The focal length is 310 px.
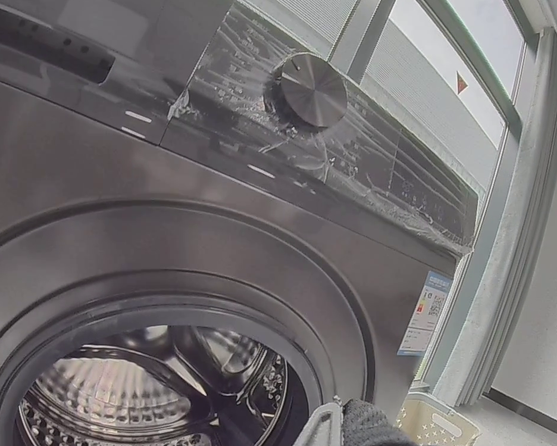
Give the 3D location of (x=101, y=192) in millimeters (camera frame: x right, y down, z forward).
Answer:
(-112, -20, 187)

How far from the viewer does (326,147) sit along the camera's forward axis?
238mm

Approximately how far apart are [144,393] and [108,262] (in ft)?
1.431

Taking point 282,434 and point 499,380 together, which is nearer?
point 282,434

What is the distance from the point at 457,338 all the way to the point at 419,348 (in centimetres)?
176.3

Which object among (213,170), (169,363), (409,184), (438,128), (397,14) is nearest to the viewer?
(213,170)

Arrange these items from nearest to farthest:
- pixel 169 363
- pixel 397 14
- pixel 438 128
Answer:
pixel 169 363 < pixel 397 14 < pixel 438 128

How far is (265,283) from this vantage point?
253 millimetres

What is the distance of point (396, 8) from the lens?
3.821ft

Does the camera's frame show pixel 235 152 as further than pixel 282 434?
No

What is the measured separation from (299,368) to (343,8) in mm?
1340

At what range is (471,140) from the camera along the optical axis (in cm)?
160.9

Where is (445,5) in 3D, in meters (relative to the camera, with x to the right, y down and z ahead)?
(0.791, -1.137, 1.242)

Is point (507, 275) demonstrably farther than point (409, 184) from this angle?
Yes

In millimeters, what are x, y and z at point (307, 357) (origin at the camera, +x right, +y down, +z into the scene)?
(25, 128, 279)

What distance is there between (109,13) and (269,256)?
202 mm

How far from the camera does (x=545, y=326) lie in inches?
63.82

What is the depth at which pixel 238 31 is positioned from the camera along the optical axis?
0.669 ft

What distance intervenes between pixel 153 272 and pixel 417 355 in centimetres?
33.1

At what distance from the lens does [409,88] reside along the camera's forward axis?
128.5cm

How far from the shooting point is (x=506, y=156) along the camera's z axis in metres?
1.748

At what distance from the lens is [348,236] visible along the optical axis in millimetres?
270

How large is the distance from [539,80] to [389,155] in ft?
7.750
